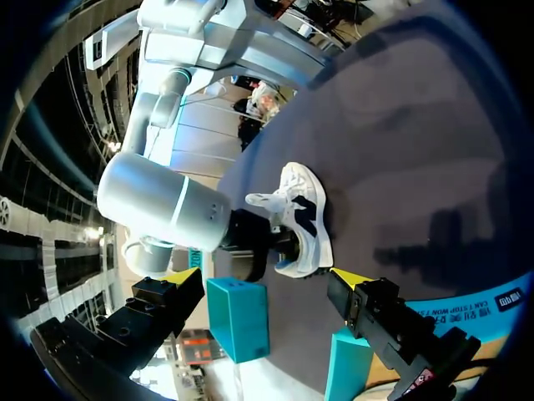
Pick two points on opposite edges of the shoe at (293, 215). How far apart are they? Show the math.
True size ≈ 20.2 cm
Edges: (280, 184), (316, 269)
Apparent size = √((316 − 280)² + (269 − 184)²) = 92 px
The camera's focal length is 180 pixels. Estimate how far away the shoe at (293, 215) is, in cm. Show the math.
Depth = focal length × true size / apparent size = 180 × 20.2 / 92 = 39.5 cm
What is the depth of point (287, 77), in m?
0.710
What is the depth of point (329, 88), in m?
0.402
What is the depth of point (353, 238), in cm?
32.3
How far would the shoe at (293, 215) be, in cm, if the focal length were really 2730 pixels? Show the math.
Depth = focal length × true size / apparent size = 2730 × 20.2 / 92 = 599.4 cm
